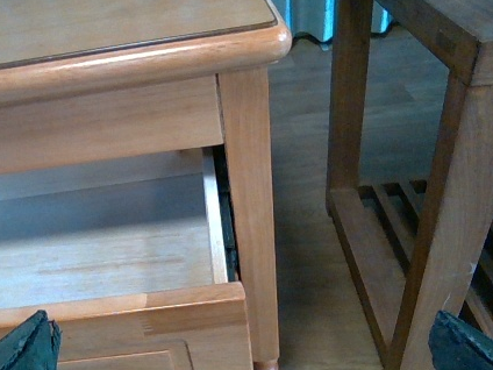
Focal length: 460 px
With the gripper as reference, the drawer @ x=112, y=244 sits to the left.
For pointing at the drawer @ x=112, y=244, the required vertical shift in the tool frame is down.
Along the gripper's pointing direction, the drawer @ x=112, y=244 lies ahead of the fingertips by 31.5 centimetres.
